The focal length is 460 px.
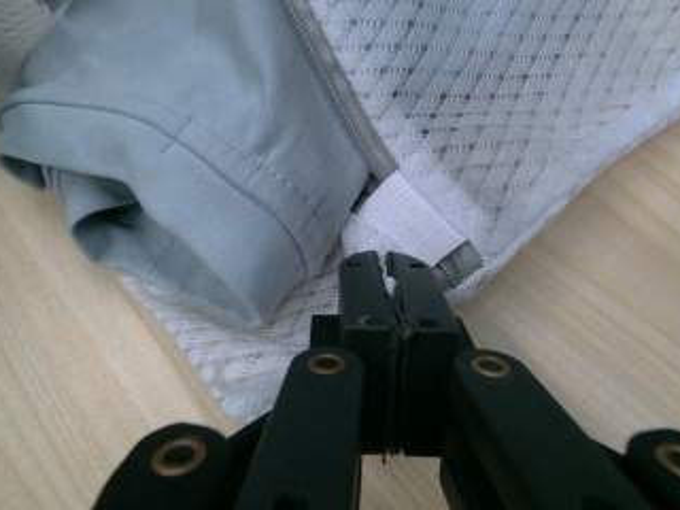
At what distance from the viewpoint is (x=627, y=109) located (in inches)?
5.78

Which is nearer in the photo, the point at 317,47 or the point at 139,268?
the point at 317,47

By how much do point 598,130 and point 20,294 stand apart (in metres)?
0.19

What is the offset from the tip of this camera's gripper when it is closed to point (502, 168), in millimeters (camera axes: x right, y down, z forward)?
(36, -29, 11)

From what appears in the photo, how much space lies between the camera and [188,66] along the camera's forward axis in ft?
0.38

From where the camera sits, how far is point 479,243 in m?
0.10

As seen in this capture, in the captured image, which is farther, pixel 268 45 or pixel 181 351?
pixel 181 351

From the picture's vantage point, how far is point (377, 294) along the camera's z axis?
0.08 m

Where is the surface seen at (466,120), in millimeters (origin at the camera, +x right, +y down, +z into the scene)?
(35, -37, 127)

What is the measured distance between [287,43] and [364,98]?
0.02 meters

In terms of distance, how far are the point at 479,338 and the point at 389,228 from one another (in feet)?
0.15

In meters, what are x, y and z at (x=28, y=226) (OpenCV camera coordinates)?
(-0.106, -0.010, 0.155)

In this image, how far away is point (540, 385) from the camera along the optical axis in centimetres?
6.4

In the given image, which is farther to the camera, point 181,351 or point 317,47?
point 181,351

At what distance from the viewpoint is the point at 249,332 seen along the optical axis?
0.11 meters

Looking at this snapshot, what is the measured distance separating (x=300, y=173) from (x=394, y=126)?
2.7cm

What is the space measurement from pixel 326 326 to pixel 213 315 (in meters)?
0.04

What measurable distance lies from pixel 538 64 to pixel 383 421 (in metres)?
0.11

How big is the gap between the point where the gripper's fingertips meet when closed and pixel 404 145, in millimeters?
35

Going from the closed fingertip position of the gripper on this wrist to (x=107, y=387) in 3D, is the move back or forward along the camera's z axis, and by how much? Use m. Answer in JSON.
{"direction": "forward", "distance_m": 0.019}

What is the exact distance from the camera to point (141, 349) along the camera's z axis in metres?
0.14

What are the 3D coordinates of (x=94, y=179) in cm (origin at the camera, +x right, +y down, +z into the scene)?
(-6.0, -1.8, 11.2)

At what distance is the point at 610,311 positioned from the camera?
129 mm

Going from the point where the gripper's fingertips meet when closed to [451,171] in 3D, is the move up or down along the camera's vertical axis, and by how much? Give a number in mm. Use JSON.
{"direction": "up", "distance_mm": 26}

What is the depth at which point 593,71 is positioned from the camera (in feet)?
0.47
